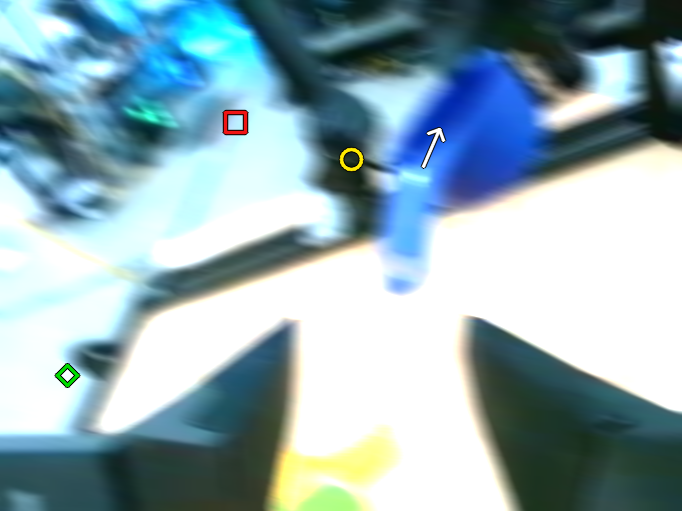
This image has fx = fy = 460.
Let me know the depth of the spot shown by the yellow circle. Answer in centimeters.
54.5 centimeters

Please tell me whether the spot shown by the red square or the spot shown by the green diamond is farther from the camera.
The spot shown by the red square

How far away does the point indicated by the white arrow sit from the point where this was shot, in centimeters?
25.7 centimeters

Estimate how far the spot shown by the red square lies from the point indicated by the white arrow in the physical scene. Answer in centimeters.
436.5 centimeters

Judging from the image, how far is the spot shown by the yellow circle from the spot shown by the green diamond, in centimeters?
228.5 centimeters

